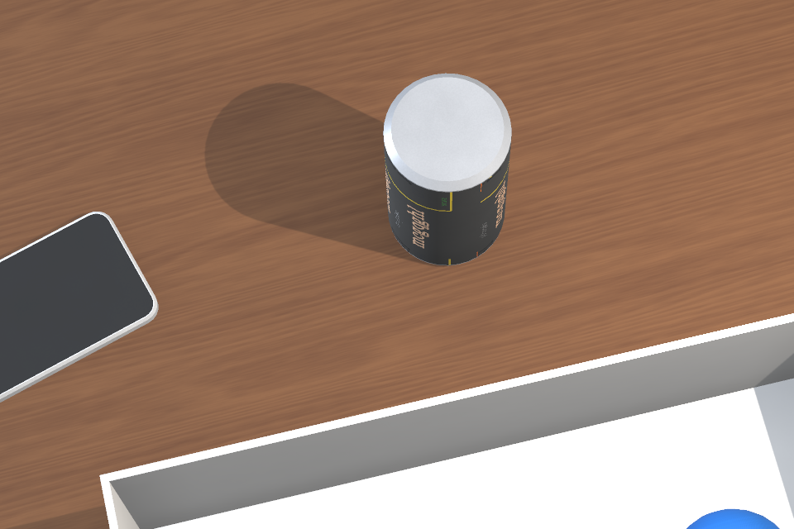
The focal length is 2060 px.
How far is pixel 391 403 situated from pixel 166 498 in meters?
0.15

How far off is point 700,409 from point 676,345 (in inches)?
4.72

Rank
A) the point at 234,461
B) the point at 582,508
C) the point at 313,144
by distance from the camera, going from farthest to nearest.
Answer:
1. the point at 313,144
2. the point at 582,508
3. the point at 234,461

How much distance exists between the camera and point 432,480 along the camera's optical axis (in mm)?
1117

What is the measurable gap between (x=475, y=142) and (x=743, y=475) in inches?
9.36

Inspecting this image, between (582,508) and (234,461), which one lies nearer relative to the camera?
(234,461)

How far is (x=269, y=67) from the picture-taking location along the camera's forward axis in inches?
47.38

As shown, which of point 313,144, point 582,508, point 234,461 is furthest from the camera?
point 313,144

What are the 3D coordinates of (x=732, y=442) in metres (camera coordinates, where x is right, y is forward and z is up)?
(0.182, 1.121, -0.097)

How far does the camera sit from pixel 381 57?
1.20 meters

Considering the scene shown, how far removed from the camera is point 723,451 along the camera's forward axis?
3.672 ft

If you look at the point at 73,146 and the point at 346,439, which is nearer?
the point at 346,439

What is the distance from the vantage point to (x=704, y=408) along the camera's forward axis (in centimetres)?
112.8

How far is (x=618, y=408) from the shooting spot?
3.620 ft

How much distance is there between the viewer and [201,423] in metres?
1.13

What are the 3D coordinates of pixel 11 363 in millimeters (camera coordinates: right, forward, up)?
(-213, 1138, -55)

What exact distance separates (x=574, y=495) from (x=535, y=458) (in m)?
0.03

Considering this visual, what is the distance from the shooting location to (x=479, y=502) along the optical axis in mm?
1112

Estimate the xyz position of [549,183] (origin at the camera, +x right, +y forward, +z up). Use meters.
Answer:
(0.087, 1.176, 0.047)

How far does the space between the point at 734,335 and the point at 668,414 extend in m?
0.12

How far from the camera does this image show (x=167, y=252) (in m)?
1.17

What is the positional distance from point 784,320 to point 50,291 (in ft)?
1.33
